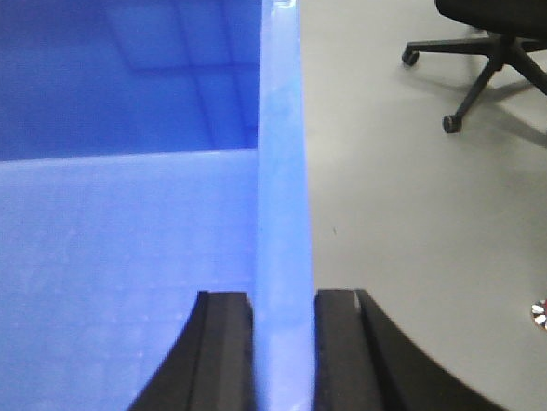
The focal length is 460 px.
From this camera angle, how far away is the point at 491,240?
131.8 centimetres

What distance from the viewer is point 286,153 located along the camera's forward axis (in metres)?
0.125

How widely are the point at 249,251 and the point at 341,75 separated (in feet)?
5.234

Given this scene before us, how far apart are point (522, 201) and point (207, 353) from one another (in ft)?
5.017

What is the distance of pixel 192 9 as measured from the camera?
286 millimetres

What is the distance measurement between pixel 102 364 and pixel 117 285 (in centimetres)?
4.7

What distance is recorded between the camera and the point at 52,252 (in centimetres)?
30.7

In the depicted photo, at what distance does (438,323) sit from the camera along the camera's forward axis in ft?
3.849

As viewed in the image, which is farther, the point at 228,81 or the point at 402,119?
the point at 402,119

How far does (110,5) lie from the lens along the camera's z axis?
0.939 ft

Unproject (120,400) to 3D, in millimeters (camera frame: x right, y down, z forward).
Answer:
(-84, 106, 256)

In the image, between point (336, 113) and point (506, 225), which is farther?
point (336, 113)

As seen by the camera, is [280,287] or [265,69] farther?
[265,69]

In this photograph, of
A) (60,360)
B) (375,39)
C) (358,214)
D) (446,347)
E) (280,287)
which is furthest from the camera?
(375,39)

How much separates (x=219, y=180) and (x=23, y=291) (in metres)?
0.145

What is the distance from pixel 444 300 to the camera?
122.5 cm

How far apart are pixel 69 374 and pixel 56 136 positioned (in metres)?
0.154

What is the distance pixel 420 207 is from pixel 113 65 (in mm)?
1259

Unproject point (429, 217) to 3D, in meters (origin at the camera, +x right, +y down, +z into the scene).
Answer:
(0.468, 0.037, 1.389)

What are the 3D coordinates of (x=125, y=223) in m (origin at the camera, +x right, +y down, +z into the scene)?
(-0.100, 0.012, 0.310)

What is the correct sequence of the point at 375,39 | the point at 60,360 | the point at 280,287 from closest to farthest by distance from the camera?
the point at 280,287 → the point at 60,360 → the point at 375,39

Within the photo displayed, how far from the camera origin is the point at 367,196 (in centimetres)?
144.8

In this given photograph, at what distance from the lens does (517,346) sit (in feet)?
3.722
